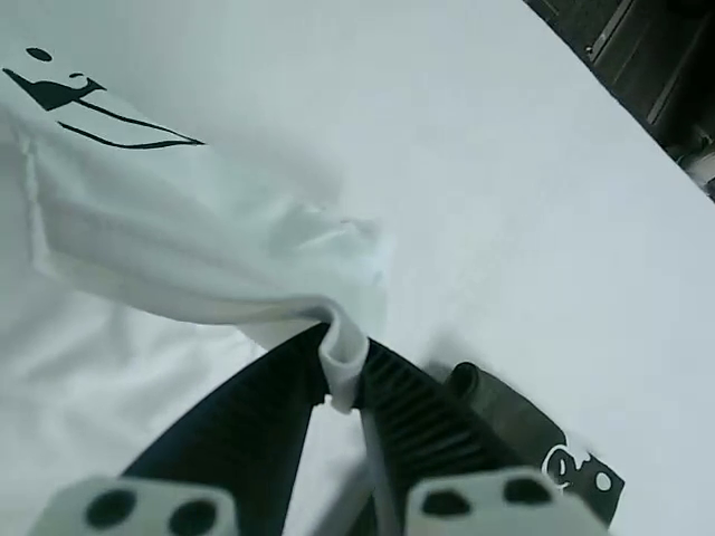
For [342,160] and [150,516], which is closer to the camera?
[150,516]

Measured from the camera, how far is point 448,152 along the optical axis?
0.329 metres

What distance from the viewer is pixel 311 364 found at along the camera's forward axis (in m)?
0.119

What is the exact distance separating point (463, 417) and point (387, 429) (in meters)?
0.015

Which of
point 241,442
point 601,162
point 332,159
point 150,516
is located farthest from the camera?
point 601,162

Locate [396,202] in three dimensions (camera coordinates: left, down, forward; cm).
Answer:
(-1.7, -4.1, 31.7)

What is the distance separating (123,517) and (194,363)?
0.217 metres

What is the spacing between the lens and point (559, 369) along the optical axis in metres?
0.349

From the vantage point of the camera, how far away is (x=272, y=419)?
9.8 cm

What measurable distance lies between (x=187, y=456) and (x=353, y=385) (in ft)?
0.153

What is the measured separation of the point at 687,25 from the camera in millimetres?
1410

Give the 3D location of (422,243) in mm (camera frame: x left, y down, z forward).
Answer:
(-35, -16, 322)

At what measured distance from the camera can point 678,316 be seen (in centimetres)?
38.3

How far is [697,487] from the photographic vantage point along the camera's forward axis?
0.384 m

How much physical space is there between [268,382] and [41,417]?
20.9 centimetres

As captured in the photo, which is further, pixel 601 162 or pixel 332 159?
pixel 601 162

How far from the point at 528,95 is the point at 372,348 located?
28.5 cm

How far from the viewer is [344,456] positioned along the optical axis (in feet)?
0.985

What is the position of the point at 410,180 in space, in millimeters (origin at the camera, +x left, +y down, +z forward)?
(-27, -56, 320)

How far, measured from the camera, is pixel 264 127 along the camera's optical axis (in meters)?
0.293

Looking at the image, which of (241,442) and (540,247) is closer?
(241,442)

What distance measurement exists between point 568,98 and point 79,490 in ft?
1.222

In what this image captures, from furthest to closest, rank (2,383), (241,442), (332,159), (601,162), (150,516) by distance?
(601,162)
(332,159)
(2,383)
(241,442)
(150,516)
